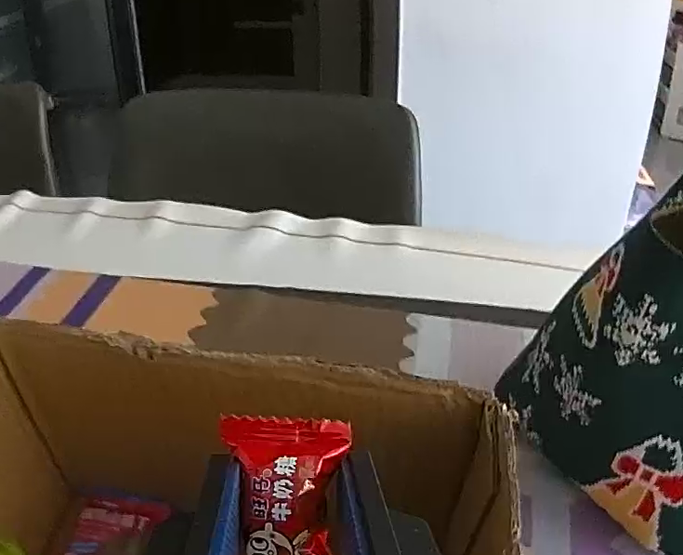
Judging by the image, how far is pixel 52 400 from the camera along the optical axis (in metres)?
0.253

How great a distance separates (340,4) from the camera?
1341mm

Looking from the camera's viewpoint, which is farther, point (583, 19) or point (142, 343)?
point (583, 19)

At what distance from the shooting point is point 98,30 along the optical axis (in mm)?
1443

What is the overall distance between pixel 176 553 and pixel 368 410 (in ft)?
0.455

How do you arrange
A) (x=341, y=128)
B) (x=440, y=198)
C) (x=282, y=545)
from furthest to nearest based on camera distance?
(x=440, y=198) → (x=341, y=128) → (x=282, y=545)

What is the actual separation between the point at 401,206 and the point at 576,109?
81.8 cm

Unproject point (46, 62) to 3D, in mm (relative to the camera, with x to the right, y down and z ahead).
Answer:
(-899, -690, 1531)

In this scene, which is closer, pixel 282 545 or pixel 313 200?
pixel 282 545

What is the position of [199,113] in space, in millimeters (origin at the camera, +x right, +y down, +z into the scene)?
(-162, -192, 633)

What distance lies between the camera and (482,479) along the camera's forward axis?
203 mm

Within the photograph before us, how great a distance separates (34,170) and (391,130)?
53.6 centimetres

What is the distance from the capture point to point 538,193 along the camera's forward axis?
1.348m

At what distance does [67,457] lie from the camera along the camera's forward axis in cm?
28.5

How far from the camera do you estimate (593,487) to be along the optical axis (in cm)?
30.0

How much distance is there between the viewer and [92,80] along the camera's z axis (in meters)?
1.544

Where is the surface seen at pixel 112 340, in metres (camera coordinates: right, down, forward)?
(-0.094, 0.025, 0.222)

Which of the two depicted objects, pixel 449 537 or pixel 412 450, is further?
pixel 449 537

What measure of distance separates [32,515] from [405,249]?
41.2 centimetres

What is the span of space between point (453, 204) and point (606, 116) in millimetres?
444

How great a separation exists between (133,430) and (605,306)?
24.0 cm

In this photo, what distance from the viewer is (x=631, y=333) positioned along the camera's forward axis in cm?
25.3

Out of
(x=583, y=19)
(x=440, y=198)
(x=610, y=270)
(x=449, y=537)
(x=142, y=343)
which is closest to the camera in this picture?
(x=142, y=343)
